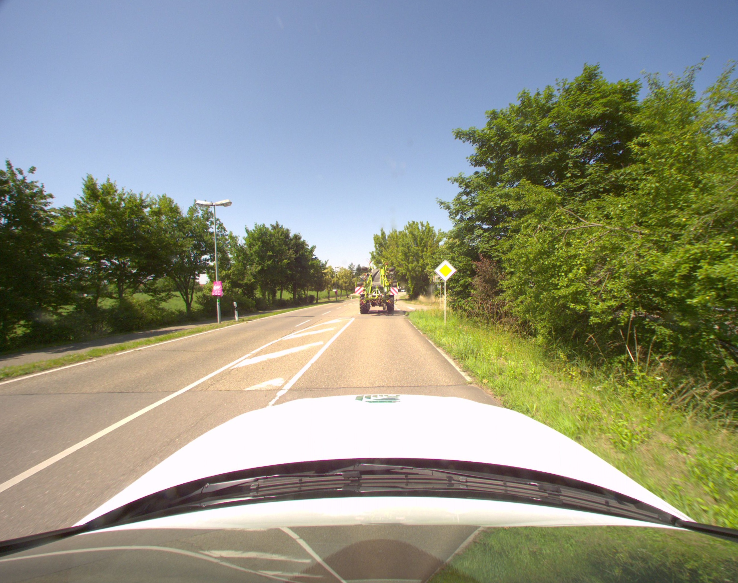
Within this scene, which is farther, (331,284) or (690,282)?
(331,284)

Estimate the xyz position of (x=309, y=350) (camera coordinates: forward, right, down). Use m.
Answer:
(7.26, -1.70, 1.58)

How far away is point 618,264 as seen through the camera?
4015 millimetres

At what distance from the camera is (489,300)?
8059 mm

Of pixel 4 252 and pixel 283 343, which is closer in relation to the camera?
pixel 283 343

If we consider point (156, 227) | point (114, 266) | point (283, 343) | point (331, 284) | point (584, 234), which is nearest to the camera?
point (584, 234)

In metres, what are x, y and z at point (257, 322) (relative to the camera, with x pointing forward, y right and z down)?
(14.58, -6.14, 1.69)

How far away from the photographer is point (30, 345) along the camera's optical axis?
10.5 metres

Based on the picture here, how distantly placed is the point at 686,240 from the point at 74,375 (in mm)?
10278

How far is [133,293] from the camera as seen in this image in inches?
680

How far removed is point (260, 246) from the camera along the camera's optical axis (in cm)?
3038

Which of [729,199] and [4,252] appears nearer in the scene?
[729,199]

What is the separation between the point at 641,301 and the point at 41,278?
1861cm

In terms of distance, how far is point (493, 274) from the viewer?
8.35 meters

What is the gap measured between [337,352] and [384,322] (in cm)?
634

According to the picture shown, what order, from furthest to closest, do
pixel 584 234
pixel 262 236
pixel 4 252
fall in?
pixel 262 236
pixel 4 252
pixel 584 234

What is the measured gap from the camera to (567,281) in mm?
4444

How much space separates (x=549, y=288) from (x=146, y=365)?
27.2 feet

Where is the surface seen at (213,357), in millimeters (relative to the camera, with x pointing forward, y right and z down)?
(6780, -3946, 1634)

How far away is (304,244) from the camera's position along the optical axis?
38.1 metres

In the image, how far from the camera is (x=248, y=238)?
106 feet

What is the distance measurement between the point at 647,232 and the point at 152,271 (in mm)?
21680

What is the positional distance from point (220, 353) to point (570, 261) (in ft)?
26.0
